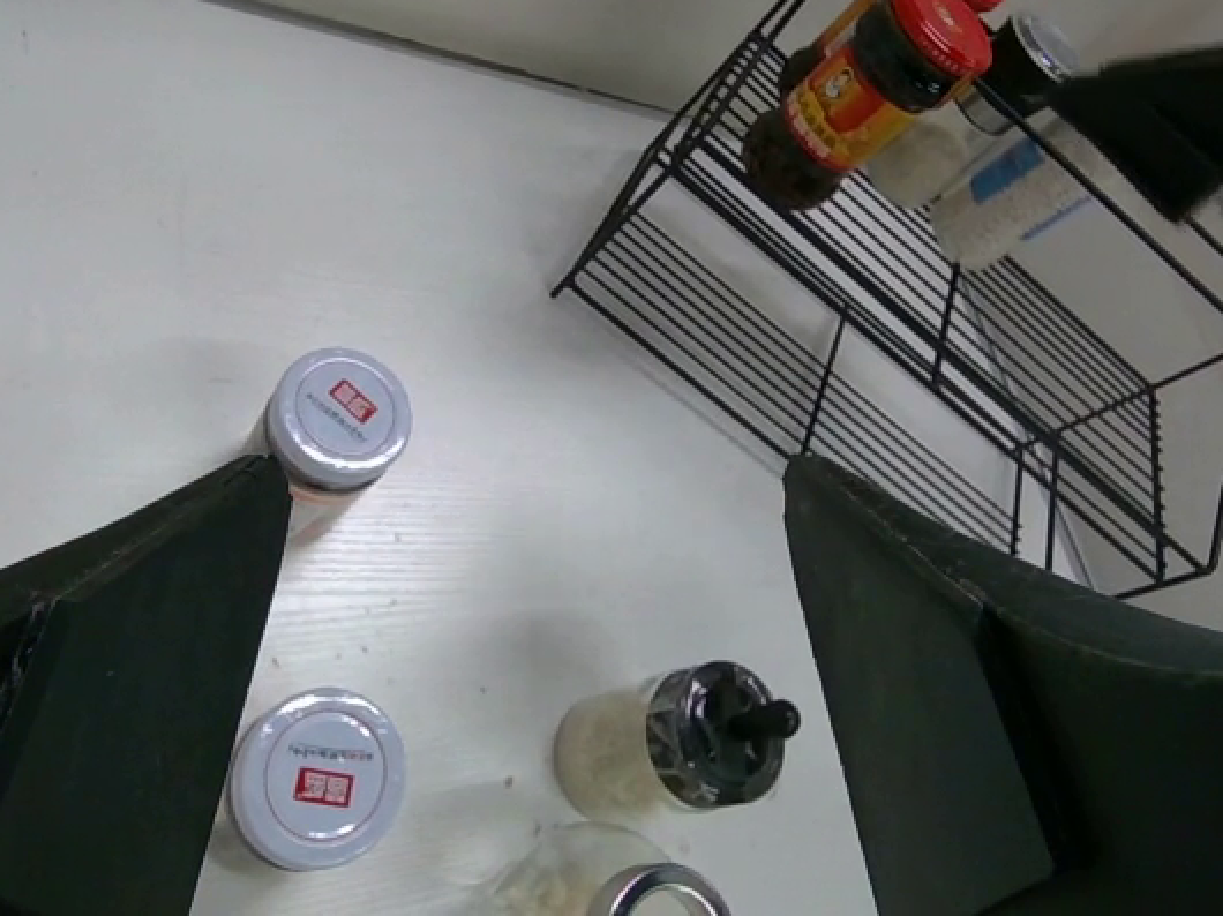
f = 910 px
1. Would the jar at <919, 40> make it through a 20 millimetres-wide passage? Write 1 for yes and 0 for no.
0
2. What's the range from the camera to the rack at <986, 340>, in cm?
84.7 centimetres
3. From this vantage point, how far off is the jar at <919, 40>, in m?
0.445 metres
